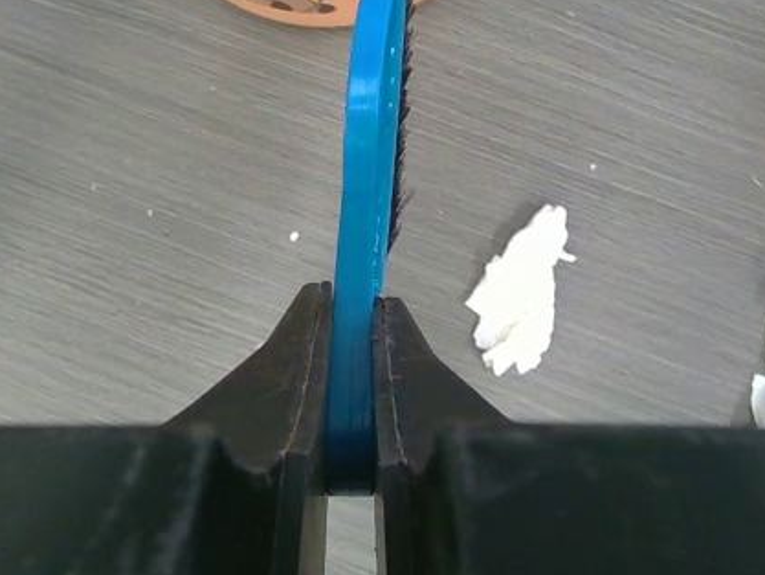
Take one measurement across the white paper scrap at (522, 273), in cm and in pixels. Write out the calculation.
Real span ≈ 9.1 cm
Edges: (493, 370), (543, 206)
Span in pixels = √((543 − 493)² + (370 − 206)²) = 171 px
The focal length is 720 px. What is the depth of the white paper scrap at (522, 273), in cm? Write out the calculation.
Depth = focal length × real span ÷ span in pixels = 720 × 9.1 ÷ 171 = 38.3 cm
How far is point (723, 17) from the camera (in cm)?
41.8
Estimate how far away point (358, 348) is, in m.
0.12
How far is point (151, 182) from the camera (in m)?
0.40
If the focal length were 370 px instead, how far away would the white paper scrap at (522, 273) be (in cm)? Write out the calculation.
Depth = focal length × real span ÷ span in pixels = 370 × 9.1 ÷ 171 = 19.7 cm
